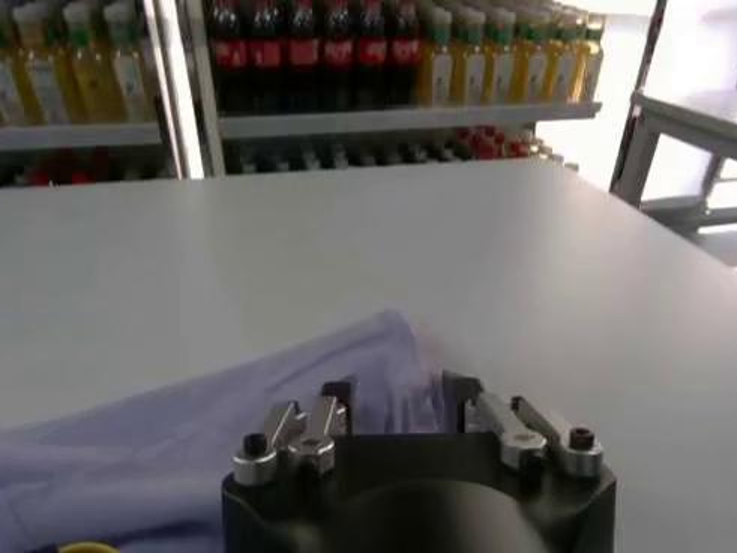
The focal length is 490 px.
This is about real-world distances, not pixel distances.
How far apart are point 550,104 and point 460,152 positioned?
254 millimetres

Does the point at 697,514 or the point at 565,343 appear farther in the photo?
the point at 565,343

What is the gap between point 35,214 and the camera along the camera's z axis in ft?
1.489

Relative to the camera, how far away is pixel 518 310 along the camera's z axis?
32.8 cm

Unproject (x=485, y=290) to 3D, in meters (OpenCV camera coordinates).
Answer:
(0.084, 0.010, 0.350)

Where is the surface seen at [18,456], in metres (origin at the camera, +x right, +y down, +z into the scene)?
(-0.153, 0.079, 0.220)

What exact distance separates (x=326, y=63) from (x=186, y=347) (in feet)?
2.822

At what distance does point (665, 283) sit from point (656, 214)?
2.141 m

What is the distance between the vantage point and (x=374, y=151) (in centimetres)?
129.3

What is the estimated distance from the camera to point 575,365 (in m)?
0.281

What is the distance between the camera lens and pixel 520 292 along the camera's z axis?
1.142ft

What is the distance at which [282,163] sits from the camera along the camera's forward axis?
119.2 centimetres

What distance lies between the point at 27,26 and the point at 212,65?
0.310m

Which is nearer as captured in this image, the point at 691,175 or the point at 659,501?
the point at 659,501

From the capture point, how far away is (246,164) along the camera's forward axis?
1189mm

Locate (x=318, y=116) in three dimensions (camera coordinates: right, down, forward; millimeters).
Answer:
(-102, -332, 1029)

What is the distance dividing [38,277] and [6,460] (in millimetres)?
185

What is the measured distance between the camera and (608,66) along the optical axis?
5.474ft

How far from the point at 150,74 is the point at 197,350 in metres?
0.758

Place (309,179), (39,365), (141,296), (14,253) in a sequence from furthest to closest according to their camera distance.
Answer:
(309,179) > (14,253) > (141,296) > (39,365)

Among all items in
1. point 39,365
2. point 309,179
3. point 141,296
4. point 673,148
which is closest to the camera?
point 39,365

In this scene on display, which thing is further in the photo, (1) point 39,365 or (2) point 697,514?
(1) point 39,365

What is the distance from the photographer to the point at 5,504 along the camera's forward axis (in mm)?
204
